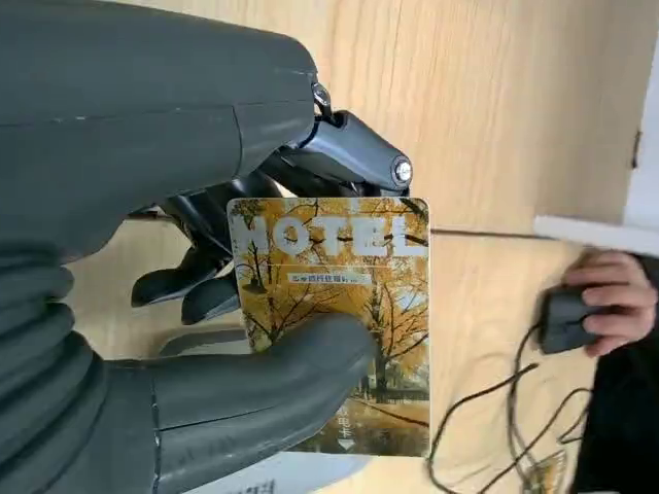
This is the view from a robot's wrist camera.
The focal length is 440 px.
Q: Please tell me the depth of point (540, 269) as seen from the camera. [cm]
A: 35cm.
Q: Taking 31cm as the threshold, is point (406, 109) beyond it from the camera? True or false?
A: False.
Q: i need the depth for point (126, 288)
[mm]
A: Depth: 182mm.
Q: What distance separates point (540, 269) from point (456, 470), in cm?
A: roughly 18cm
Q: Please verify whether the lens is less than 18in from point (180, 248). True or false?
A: True.
